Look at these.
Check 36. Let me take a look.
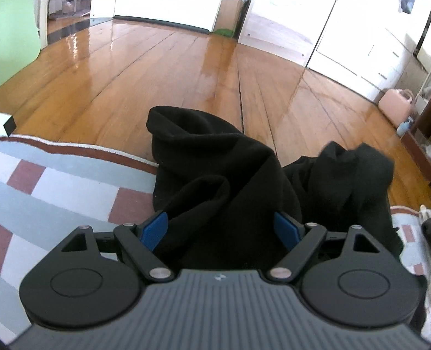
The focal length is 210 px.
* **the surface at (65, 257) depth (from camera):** 2.4 inches
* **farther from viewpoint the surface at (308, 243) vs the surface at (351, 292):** The surface at (308, 243)
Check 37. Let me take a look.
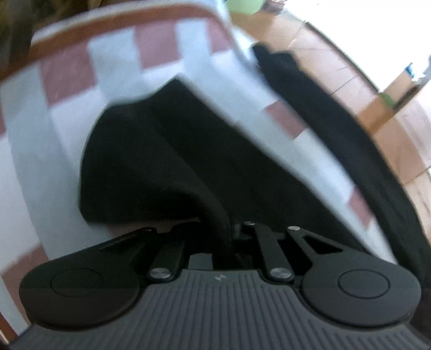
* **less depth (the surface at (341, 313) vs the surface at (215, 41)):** The surface at (341, 313)
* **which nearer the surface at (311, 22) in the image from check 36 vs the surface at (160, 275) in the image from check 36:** The surface at (160, 275) in the image from check 36
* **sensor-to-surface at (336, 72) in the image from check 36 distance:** 40.9 inches
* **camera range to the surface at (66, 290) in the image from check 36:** 1.8 inches
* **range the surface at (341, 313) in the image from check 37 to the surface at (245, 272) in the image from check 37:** 1.4 inches
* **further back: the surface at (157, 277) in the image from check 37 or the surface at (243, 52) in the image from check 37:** The surface at (243, 52) in the image from check 37
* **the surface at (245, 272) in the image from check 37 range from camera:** 2.6 inches
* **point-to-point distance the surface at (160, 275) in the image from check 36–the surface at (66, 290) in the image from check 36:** 1.4 inches
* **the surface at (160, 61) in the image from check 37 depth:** 9.7 inches
